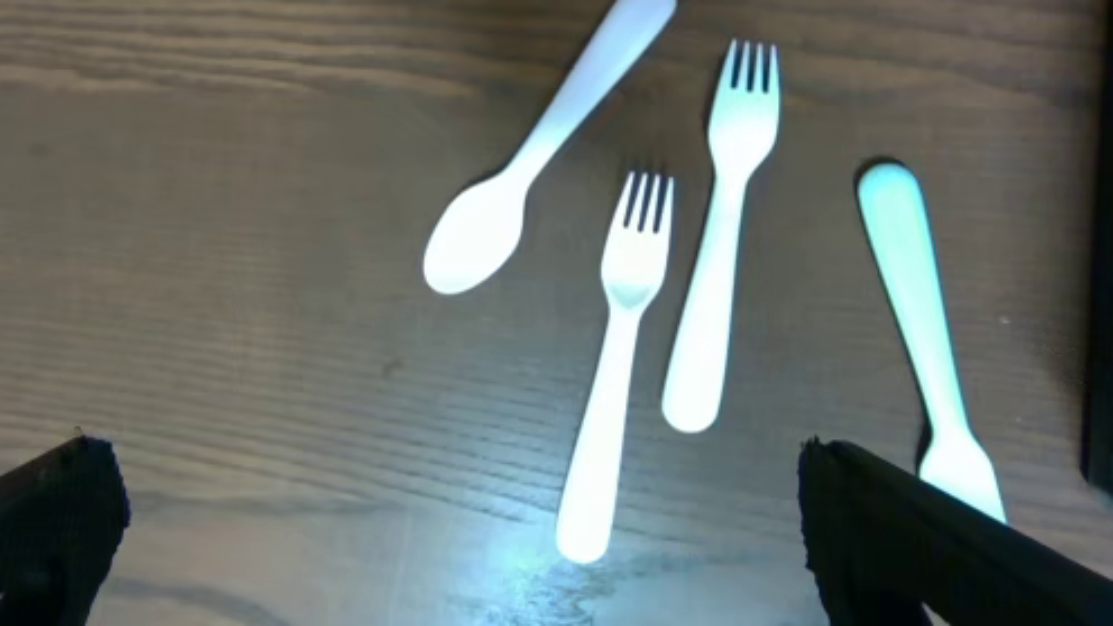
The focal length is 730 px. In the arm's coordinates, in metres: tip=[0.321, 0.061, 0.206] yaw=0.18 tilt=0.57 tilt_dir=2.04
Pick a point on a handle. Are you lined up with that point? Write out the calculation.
Handle: pixel (589, 494)
Spot straight below the gripper: (539, 348)
Error right in the picture ≈ 0.020 m
Error up in the picture ≈ -0.059 m
Picture right, in the arm's axes = (cos(yaw), sin(yaw)) = (cos(0.18), sin(0.18)) = (0.984, 0.179)
Picture up, in the arm's axes = (-sin(yaw), cos(yaw)) = (-0.179, 0.984)
Move = error right × picture right + error up × picture up = 0.020 × (0.984, 0.179) + (-0.059) × (-0.179, 0.984) = (0.030, -0.054) m
Goal = tip + move = (0.321, 0.061) + (0.030, -0.054) = (0.351, 0.007) m
Length of the move = √(0.030² + (-0.054)²) = 0.062 m
Lined up (within 0.02 m)? 0.062 ≥ 0.02, so no
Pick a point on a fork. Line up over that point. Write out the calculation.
Fork: pixel (638, 241)
Spot straight below the gripper: (539, 348)
Error right in the picture ≈ 0.041 m
Error up in the picture ≈ 0.044 m
Picture right, in the arm's axes = (cos(yaw), sin(yaw)) = (cos(0.18), sin(0.18)) = (0.984, 0.179)
Picture up, in the arm's axes = (-sin(yaw), cos(yaw)) = (-0.179, 0.984)
Move = error right × picture right + error up × picture up = 0.041 × (0.984, 0.179) + 0.044 × (-0.179, 0.984) = (0.032, 0.051) m
Goal = tip + move = (0.321, 0.061) + (0.032, 0.051) = (0.353, 0.112) m
Length of the move = √(0.032² + 0.051²) = 0.060 m
Lined up before the move (within 0.02 m)? 0.060 ≥ 0.02, so no
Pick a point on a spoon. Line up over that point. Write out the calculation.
Spoon: pixel (474, 241)
Spot straight below the gripper: (539, 348)
Error right in the picture ≈ -0.027 m
Error up in the picture ≈ 0.045 m
Picture right, in the arm's axes = (cos(yaw), sin(yaw)) = (cos(0.18), sin(0.18)) = (0.984, 0.179)
Picture up, in the arm's axes = (-sin(yaw), cos(yaw)) = (-0.179, 0.984)
Move = error right × picture right + error up × picture up = -0.027 × (0.984, 0.179) + 0.045 × (-0.179, 0.984) = (-0.035, 0.039) m
Goal = tip + move = (0.321, 0.061) + (-0.035, 0.039) = (0.286, 0.100) m
Length of the move = √((-0.035)² + 0.039²) = 0.052 m
Lined up before the move (within 0.02 m)? 0.052 ≥ 0.02, so no
